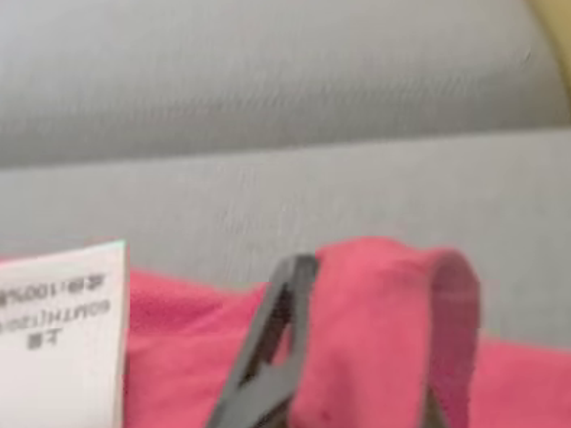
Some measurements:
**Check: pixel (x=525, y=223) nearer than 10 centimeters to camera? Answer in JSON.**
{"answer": false}

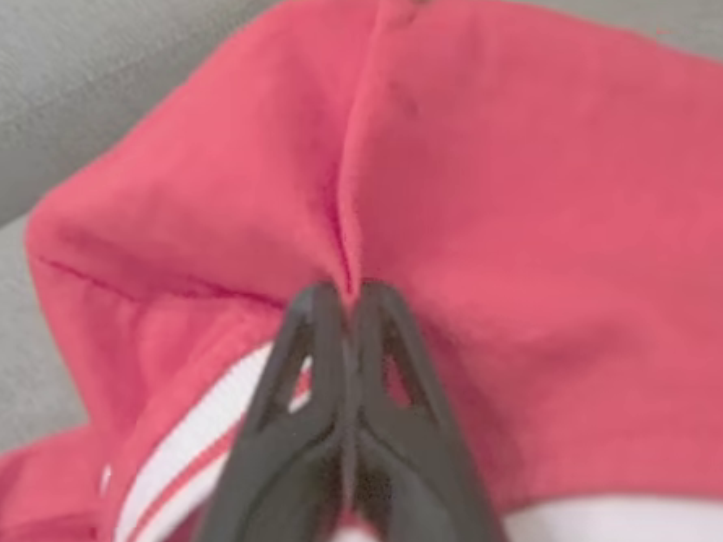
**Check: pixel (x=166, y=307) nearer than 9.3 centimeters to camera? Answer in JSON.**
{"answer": false}

